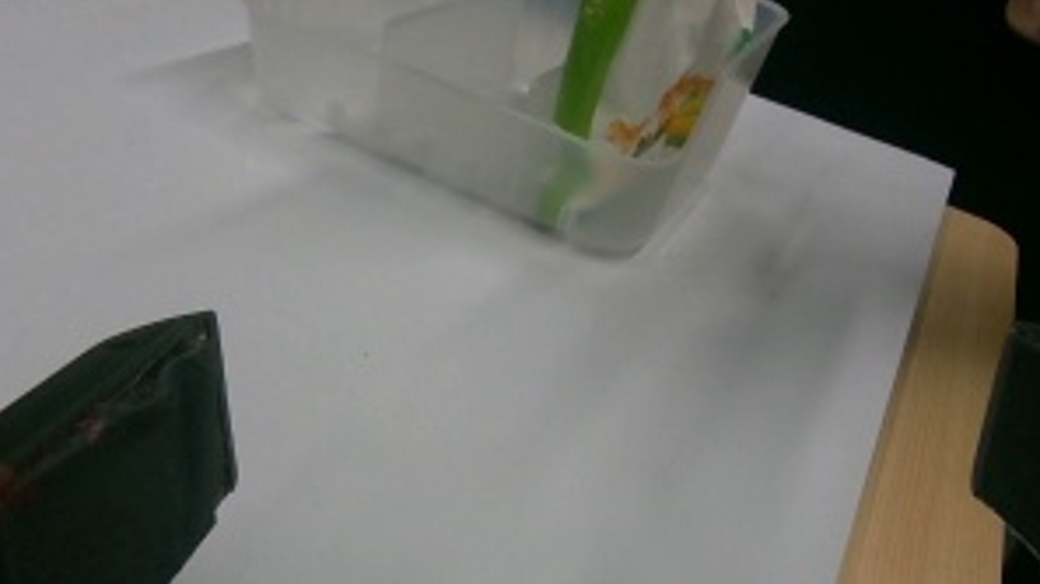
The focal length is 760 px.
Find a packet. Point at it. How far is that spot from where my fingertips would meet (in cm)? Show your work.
Where the fingertips would meet: at (597, 369), depth: about 11.4 cm
Packet: at (670, 5), depth: about 30.2 cm
Forward = object depth - fingertip depth = 30.2 - 11.4 = 18.8 cm
Right of the fingertips: about 4.5 cm
Down from the fingertips: about -13.3 cm
Total distance = sqrt(forward^2 + right^2 + down^2) = sqrt(18.8^2 + 4.5^2 + (-13.3)^2) = 23.5 cm
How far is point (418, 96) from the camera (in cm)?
32.6
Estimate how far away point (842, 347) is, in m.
0.32
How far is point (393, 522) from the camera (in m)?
0.21
